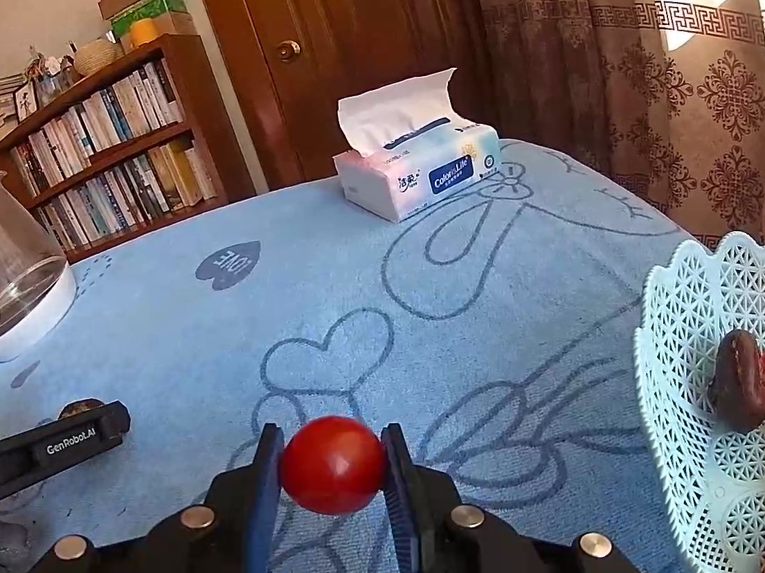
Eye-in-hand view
Scanning upward from the bottom edge of the image, which of the tissue pack or the small red tomato @ 334,463 do you hit first?

The small red tomato.

If someone said the small red tomato @ 334,463 is farther from the camera than the tissue pack, would they be right or wrong?

Wrong.

Using a depth slice that isolates whichever of the small red tomato @ 334,463 and the tissue pack is nearer, would the slice exclude the tissue pack?

Yes.

If a sorter got both items wrong, which would it have put in the 'small' bin: the tissue pack or the small red tomato @ 334,463?

The tissue pack.

